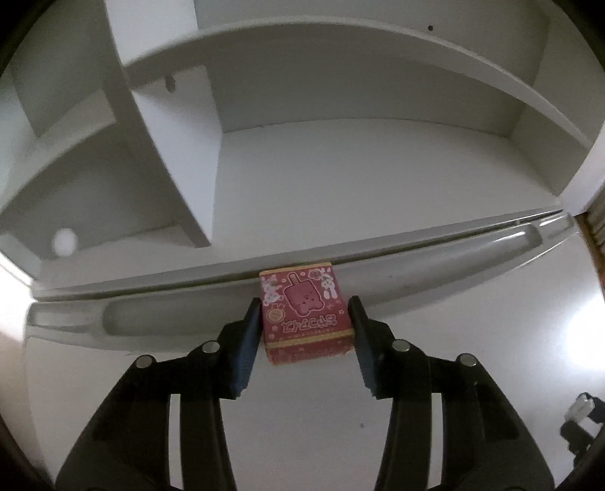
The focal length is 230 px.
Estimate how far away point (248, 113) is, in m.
0.21
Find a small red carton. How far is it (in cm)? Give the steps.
Position in the image: (305, 317)
Edges: (263, 319), (346, 305)
Apparent size = √((346 - 263)² + (319 - 305)²) = 84 px
Actual size ≈ 4.1 cm
Distance = focal length · actual size / apparent size = 230 · 4.1 / 84 = 11.2 cm
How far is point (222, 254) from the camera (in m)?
0.15
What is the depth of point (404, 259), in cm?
14.4
